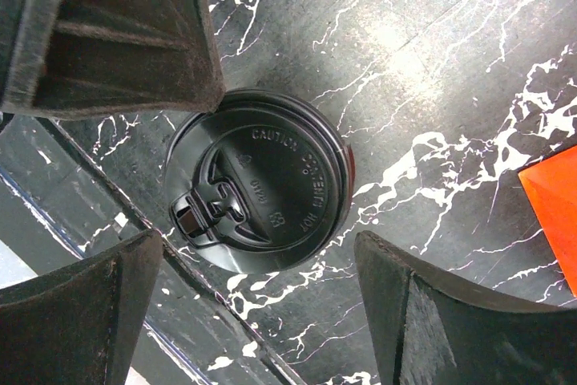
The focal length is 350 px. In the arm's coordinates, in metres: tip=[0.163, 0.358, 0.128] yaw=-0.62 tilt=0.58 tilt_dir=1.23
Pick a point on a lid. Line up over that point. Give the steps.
Lid: at (263, 188)
Going straight down, the gripper lands at: (261, 225)
Gap right in the image ≈ 0.001 m
Gap up in the image ≈ 0.018 m
Image right, in the arm's axes = (cos(yaw), sin(yaw)) = (cos(-0.62), sin(-0.62)) = (0.814, -0.581)
Image up, in the arm's axes = (-sin(yaw), cos(yaw)) = (0.581, 0.814)
Move = gap right × image right + gap up × image up = 0.001 × (0.814, -0.581) + 0.018 × (0.581, 0.814) = (0.011, 0.014) m
Goal = tip + move = (0.163, 0.358) + (0.011, 0.014) = (0.174, 0.372) m
Length of the move = √(0.011² + 0.014²) = 0.018 m
Lined up already (within 0.02 m)? 0.018 < 0.02, so yes
